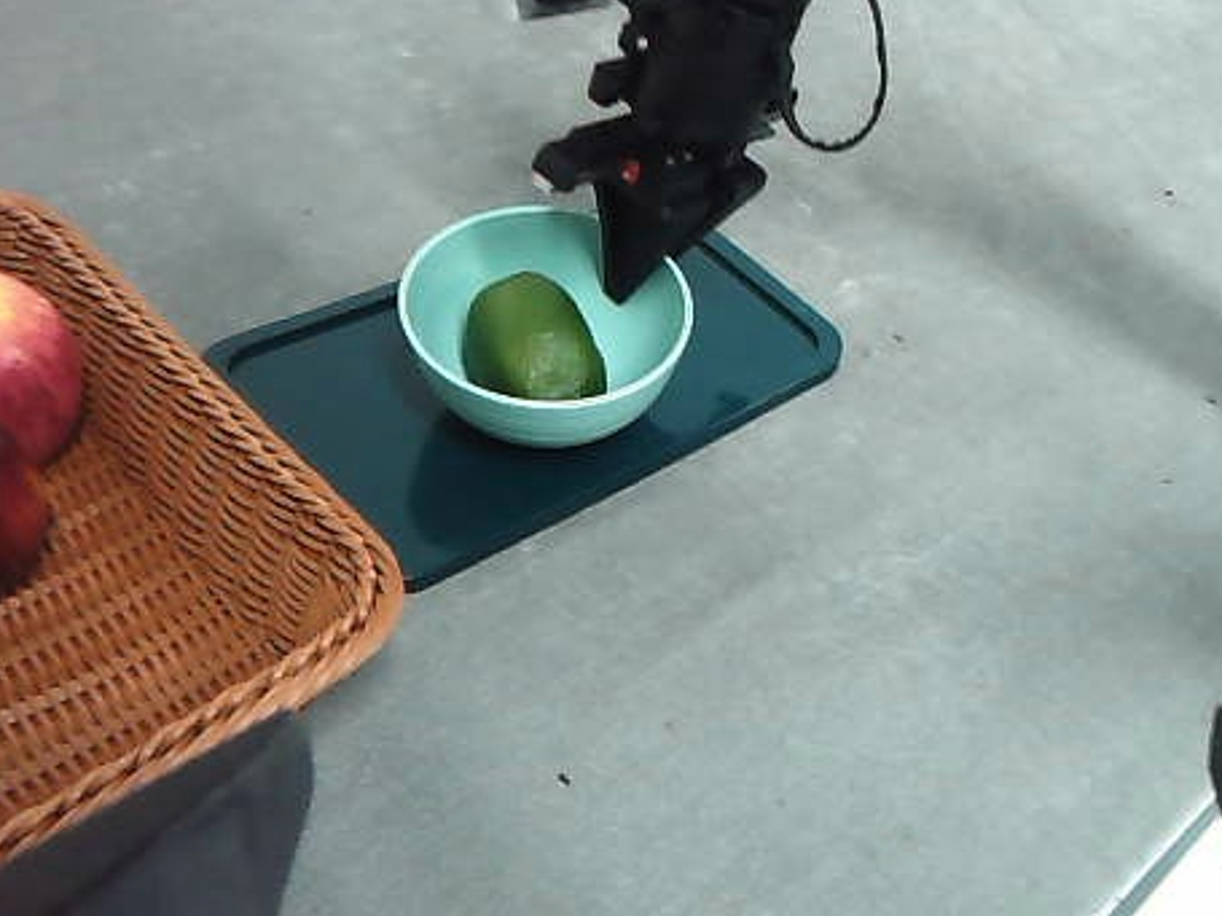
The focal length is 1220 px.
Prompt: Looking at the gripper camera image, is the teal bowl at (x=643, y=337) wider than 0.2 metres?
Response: No

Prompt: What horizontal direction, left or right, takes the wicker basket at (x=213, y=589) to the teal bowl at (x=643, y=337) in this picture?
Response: Right

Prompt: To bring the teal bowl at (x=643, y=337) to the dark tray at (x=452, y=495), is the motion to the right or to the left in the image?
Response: Left

